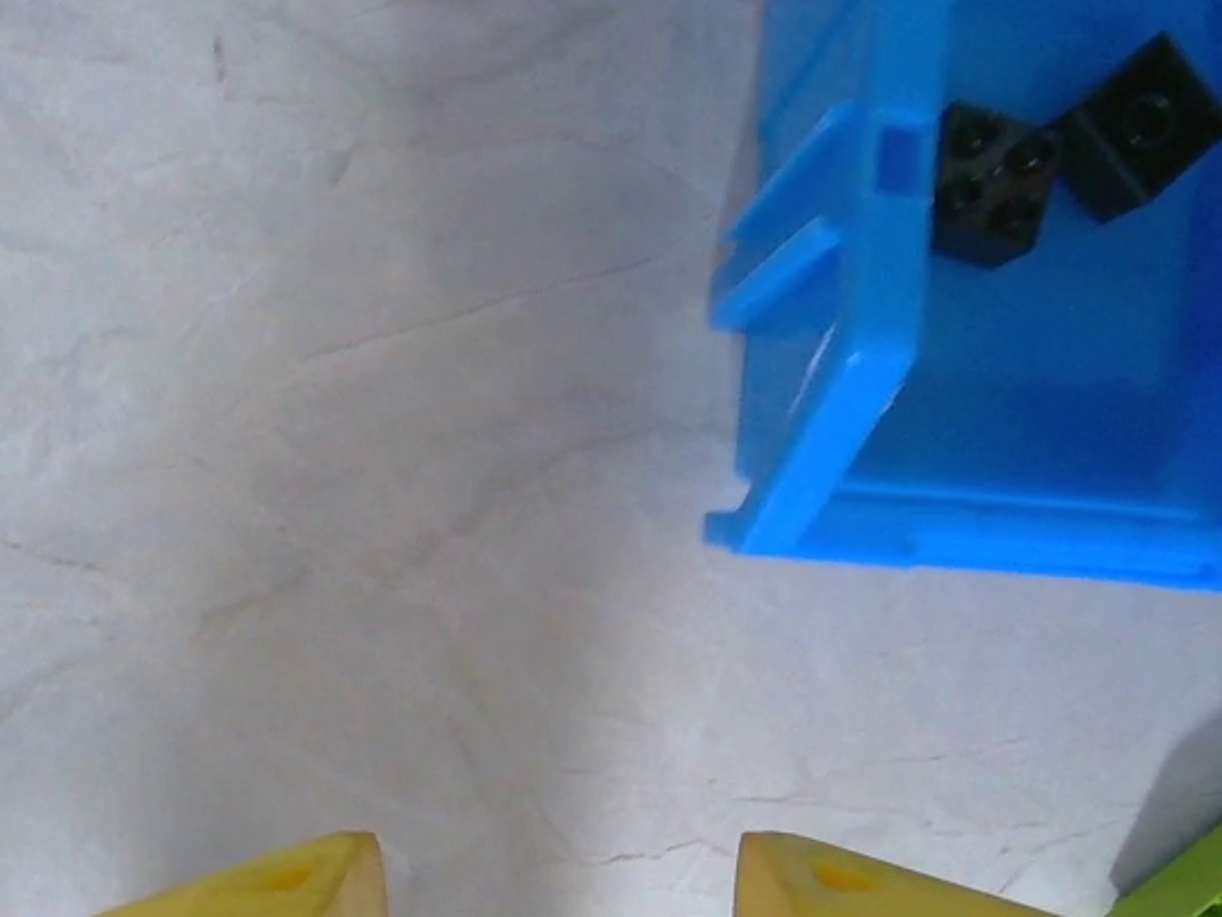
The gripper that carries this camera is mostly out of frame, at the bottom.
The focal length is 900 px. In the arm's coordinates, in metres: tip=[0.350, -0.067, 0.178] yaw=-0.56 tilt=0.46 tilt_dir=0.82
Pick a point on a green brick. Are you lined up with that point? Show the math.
Green brick: at (1216, 906)
Spot straight below the gripper: (503, 667)
Offset right in the image ≈ 0.201 m
Offset up in the image ≈ -0.070 m
Image right, in the arm's axes = (cos(yaw), sin(yaw)) = (cos(-0.56), sin(-0.56)) = (0.847, -0.531)
Image up, in the arm's axes = (-sin(yaw), cos(yaw)) = (0.531, 0.847)
Move = offset right × image right + offset up × image up = 0.201 × (0.847, -0.531) + (-0.070) × (0.531, 0.847) = (0.133, -0.166) m
Goal = tip + move = (0.350, -0.067) + (0.133, -0.166) = (0.483, -0.233) m
Length of the move = √(0.133² + (-0.166)²) = 0.213 m
Lined up (within 0.02 m)? 0.213 ≥ 0.02, so no
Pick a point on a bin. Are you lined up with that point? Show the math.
Bin: at (1074, 409)
Spot straight below the gripper: (503, 667)
Offset right in the image ≈ 0.165 m
Offset up in the image ≈ 0.072 m
Image right, in the arm's axes = (cos(yaw), sin(yaw)) = (cos(-0.56), sin(-0.56)) = (0.847, -0.531)
Image up, in the arm's axes = (-sin(yaw), cos(yaw)) = (0.531, 0.847)
Move = offset right × image right + offset up × image up = 0.165 × (0.847, -0.531) + 0.072 × (0.531, 0.847) = (0.178, -0.027) m
Goal = tip + move = (0.350, -0.067) + (0.178, -0.027) = (0.528, -0.094) m
Length of the move = √(0.178² + (-0.027)²) = 0.180 m
Lined up (within 0.02 m)? 0.180 ≥ 0.02, so no
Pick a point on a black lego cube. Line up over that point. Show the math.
Black lego cube: at (1141, 131)
Spot straight below the gripper: (503, 667)
Offset right in the image ≈ 0.167 m
Offset up in the image ≈ 0.141 m
Image right, in the arm's axes = (cos(yaw), sin(yaw)) = (cos(-0.56), sin(-0.56)) = (0.847, -0.531)
Image up, in the arm's axes = (-sin(yaw), cos(yaw)) = (0.531, 0.847)
Move = offset right × image right + offset up × image up = 0.167 × (0.847, -0.531) + 0.141 × (0.531, 0.847) = (0.216, 0.031) m
Goal = tip + move = (0.350, -0.067) + (0.216, 0.031) = (0.566, -0.036) m
Length of the move = √(0.216² + 0.031²) = 0.218 m
Lined up to begin with (within 0.02 m)? 0.218 ≥ 0.02, so no
